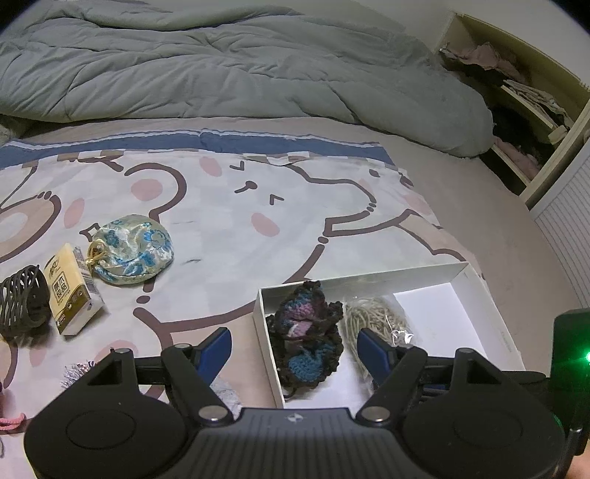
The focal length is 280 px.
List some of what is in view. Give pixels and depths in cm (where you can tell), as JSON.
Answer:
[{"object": "tissue pack", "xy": [72, 290], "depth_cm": 18.8}, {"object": "black mesh cuff", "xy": [22, 298]}, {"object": "grey duvet", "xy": [221, 66], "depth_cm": 48.1}, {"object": "floral pouch", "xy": [128, 250], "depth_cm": 24.4}, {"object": "white shallow box", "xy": [369, 282], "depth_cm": 29.8}]

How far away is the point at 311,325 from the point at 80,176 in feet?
1.236

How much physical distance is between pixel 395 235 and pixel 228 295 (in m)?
0.274

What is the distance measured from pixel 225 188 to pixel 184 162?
0.271ft

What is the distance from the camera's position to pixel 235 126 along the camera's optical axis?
1.656 feet

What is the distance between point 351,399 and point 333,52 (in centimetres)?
94.0

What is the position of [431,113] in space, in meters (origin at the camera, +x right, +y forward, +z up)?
(0.460, 0.731, 0.523)

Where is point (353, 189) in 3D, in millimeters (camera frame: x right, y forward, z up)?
(101, 453, 137)

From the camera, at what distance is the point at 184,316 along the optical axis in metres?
0.253

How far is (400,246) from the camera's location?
1.309 ft

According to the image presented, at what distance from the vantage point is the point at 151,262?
0.815 feet

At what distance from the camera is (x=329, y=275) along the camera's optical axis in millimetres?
334

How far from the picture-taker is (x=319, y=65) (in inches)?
22.15

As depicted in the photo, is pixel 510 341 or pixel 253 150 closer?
pixel 510 341

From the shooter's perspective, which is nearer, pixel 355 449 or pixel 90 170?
pixel 355 449

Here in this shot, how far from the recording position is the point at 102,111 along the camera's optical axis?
394 millimetres

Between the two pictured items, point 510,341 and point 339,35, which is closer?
point 510,341

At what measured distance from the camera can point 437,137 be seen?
0.745 meters
